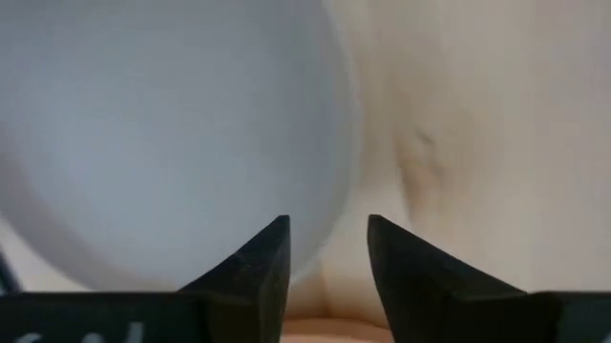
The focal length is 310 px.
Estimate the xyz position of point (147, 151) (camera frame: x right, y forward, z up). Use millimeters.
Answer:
(-72, 144, 10)

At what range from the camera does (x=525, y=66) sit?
4.20 inches

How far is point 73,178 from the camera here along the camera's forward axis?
15.6 cm

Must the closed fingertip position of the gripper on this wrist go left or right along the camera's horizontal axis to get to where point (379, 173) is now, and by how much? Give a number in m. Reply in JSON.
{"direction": "right", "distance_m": 0.021}

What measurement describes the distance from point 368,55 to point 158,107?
0.092 metres

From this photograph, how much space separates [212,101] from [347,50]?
0.059 meters

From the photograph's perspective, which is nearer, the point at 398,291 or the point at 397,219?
the point at 398,291

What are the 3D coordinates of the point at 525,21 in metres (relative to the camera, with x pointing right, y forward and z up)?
(0.075, 0.103, 0.051)

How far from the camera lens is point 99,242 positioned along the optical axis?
0.540 feet

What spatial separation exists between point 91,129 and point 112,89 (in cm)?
2.4

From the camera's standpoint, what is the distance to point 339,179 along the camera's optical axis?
0.426 ft

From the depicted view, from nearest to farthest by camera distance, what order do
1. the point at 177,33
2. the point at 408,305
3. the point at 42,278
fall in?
the point at 408,305 < the point at 177,33 < the point at 42,278

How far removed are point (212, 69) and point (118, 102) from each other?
0.161ft

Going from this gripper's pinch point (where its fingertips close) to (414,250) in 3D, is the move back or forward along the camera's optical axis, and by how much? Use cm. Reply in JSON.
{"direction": "back", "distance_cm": 3.1}

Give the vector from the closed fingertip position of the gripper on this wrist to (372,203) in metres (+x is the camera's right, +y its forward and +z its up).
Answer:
(0.019, 0.021, 0.006)

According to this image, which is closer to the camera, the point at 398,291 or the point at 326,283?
the point at 398,291

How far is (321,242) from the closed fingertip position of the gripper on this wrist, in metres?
0.033

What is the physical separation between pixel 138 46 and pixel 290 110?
0.233 feet

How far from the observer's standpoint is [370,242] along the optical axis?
104mm

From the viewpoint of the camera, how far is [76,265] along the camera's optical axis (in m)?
0.173

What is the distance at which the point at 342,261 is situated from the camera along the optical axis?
141 mm

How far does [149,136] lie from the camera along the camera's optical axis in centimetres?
14.2

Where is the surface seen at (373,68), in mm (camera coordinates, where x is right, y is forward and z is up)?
(26, 116, 39)

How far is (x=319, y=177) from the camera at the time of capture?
0.131 meters

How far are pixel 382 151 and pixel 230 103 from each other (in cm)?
6.5

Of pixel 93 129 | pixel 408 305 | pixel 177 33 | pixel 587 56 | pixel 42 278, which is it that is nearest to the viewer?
pixel 408 305
